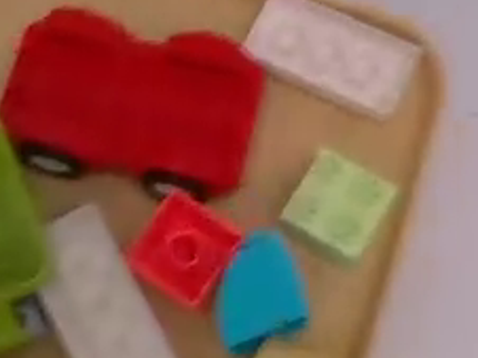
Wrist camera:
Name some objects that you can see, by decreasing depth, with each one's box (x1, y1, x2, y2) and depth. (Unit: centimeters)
red toy car: [0, 8, 264, 199], 30.8 cm
teal toy block: [281, 148, 398, 263], 30.2 cm
red toy block: [129, 193, 241, 309], 29.6 cm
blue toy block: [216, 231, 309, 354], 28.1 cm

